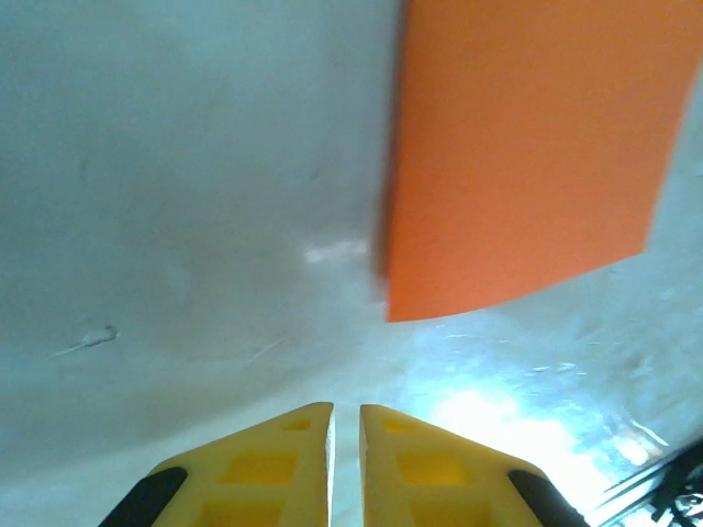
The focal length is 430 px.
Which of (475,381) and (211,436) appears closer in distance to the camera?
(211,436)

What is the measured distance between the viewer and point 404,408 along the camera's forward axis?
0.13m

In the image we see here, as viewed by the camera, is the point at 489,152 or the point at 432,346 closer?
the point at 489,152

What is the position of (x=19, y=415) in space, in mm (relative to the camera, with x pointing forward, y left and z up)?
(76, 58, -26)

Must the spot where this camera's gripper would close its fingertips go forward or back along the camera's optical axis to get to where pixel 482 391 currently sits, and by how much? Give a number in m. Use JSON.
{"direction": "forward", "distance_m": 0.047}

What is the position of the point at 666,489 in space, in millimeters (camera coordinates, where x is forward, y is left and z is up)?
(308, -232, -160)

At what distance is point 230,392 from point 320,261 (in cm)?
3.5

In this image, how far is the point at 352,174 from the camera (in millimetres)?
84

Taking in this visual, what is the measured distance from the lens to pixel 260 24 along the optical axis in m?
0.07

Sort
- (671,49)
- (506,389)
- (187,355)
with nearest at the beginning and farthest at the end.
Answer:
1. (187,355)
2. (671,49)
3. (506,389)

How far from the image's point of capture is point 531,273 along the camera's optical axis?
12.5cm

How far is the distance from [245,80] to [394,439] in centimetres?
6.4

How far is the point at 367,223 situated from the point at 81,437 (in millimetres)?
71

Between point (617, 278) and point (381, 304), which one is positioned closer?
point (381, 304)

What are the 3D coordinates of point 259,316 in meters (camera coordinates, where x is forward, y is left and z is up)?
(0.089, 0.017, -0.010)

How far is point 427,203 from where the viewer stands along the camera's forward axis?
9.6 cm

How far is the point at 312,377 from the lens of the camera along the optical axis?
0.10m

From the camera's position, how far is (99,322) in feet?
0.25

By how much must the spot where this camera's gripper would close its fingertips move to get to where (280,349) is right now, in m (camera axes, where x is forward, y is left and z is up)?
(0.002, 0.015, 0.016)

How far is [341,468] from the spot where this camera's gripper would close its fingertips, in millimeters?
39

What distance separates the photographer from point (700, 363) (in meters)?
0.23

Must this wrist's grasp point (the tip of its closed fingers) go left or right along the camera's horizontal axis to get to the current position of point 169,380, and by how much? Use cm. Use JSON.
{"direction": "left", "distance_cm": 3.6}

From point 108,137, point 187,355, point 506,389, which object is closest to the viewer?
point 108,137

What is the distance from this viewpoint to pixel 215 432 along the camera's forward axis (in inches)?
3.85

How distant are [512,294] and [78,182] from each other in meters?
0.11

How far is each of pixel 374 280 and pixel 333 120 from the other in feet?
0.12

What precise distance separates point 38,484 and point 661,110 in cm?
17.5
